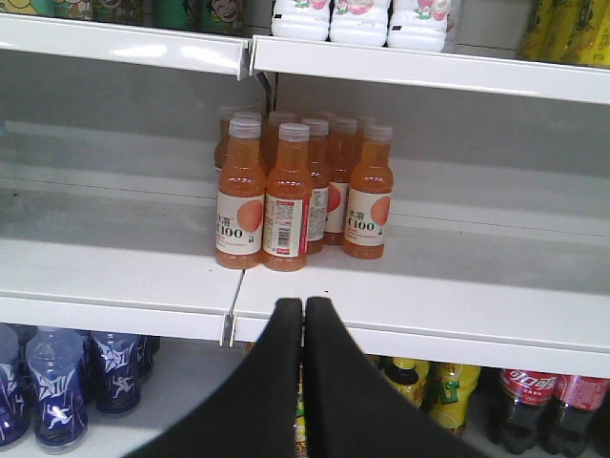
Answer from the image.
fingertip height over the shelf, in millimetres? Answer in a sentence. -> I'd estimate 238 mm.
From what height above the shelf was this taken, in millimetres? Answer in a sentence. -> It's 308 mm up.
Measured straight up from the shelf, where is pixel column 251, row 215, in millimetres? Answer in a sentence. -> Its height is 79 mm.
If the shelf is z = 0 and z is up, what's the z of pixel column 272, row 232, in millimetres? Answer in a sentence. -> It's 56 mm up.
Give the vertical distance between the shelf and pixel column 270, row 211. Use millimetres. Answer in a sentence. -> Its height is 85 mm.
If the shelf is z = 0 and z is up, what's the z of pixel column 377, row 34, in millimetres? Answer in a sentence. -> Its height is 315 mm.
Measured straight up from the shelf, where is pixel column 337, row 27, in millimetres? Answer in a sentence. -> Its height is 318 mm.
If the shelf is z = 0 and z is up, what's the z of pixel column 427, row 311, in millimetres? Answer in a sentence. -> Its height is 0 mm.
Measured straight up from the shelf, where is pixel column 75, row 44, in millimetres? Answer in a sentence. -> Its height is 279 mm.
